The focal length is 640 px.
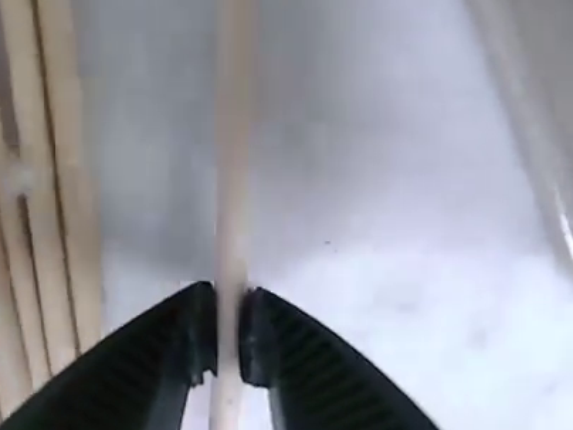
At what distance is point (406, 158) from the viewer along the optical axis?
12.9 centimetres

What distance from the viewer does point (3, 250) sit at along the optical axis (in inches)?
4.83

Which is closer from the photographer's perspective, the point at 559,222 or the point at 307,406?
the point at 307,406

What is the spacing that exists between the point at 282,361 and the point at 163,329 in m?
0.023

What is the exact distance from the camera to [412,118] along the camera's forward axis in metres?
0.126

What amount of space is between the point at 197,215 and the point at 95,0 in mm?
44

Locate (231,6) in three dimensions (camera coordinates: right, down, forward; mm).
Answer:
(-10, -38, 116)

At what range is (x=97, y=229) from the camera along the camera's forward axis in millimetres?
124

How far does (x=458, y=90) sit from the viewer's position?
4.95 inches

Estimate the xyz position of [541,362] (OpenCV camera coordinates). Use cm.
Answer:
(5.6, 3.2, 14.4)

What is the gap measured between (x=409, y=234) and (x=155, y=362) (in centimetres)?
5.8

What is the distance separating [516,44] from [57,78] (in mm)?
86

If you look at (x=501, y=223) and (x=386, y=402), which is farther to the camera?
(x=501, y=223)

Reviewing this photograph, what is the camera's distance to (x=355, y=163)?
12.8 centimetres

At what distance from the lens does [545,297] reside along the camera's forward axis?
0.140m

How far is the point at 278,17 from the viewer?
11.8 cm

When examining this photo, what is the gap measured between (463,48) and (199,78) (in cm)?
5.0

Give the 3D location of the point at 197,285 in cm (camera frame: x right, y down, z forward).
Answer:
(-1.8, 1.4, 12.8)

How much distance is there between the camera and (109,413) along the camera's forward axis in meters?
0.094

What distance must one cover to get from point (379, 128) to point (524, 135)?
29 millimetres
